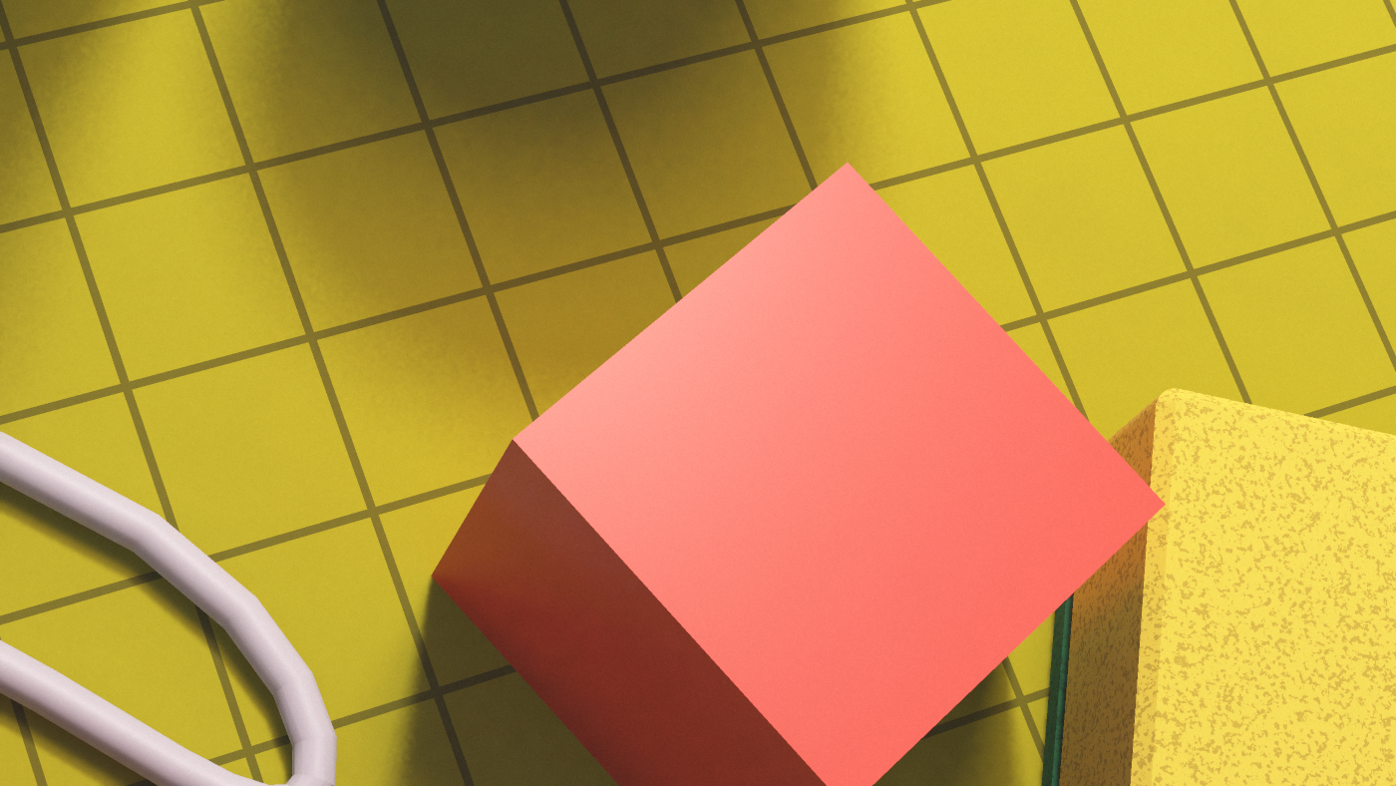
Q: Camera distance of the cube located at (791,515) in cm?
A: 34.2
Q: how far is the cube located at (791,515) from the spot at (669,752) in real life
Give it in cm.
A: 4.0
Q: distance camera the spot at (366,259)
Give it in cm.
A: 40.1
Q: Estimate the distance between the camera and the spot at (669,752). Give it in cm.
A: 36.3
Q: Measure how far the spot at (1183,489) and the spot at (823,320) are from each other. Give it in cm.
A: 6.0
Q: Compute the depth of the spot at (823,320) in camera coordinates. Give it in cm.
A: 35.2
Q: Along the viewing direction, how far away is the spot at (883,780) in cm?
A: 39.5
